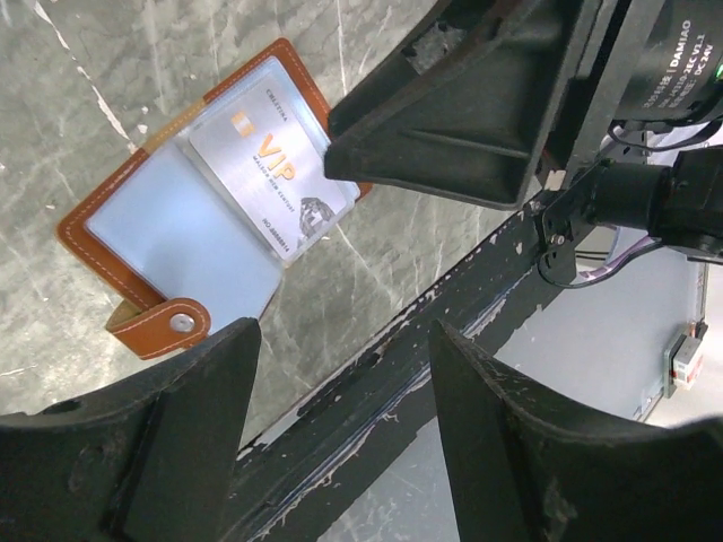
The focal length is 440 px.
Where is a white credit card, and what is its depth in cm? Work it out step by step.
Location: (260, 140)
Edge pixels: (232, 99), (330, 227)
Size in the image = √((330 - 232)² + (227 - 99)²) = 161 px
Actual size ≈ 9.0 cm
Depth = focal length × actual size / size in the image = 440 × 9.0 / 161 = 24.6 cm
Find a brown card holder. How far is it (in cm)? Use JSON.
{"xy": [141, 322], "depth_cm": 19.3}
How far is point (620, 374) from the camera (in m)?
0.647
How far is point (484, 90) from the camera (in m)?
0.156
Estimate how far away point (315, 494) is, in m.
0.331
